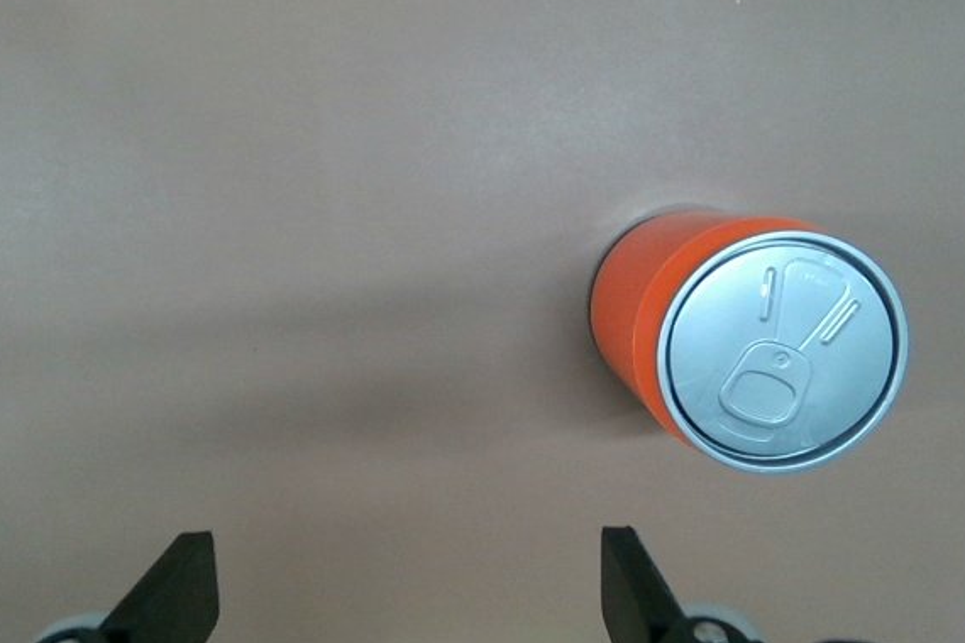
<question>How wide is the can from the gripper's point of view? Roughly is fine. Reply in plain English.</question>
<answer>17 centimeters, roughly.</answer>
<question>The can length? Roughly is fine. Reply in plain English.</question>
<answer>It measures roughly 25 centimeters.</answer>
